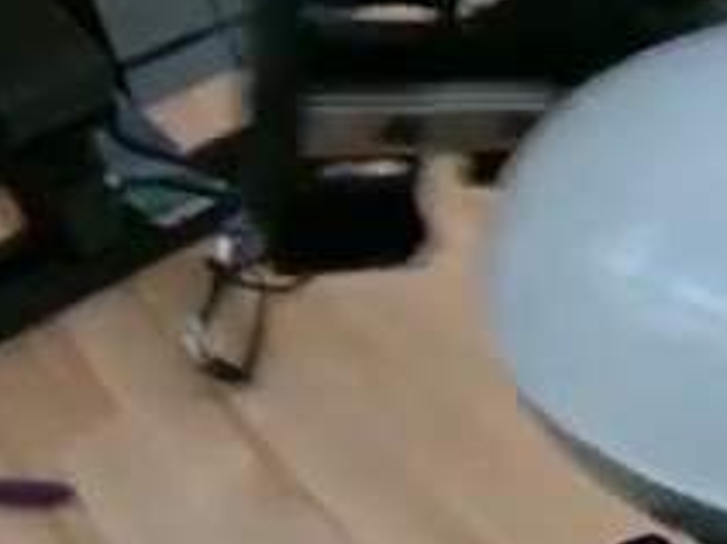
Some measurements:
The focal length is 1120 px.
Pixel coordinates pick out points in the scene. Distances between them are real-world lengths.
### Distance, pixel (111, 394) to pixel (435, 297)?
As the crow flies, pixel (111, 394) to pixel (435, 297) is 7.2 inches.

### Would you say pixel (270, 531) lies more than 30 inches from where the camera is? (yes/no)
No

### What's the distance to pixel (242, 342) from the camera position?
In camera coordinates, pixel (242, 342) has a depth of 25.2 inches.

### Are the camera and pixel (39, 273) more than 13 inches apart? (yes/no)
Yes

### the depth at pixel (94, 153)?
Pixel (94, 153) lies at roughly 28.0 inches from the camera.

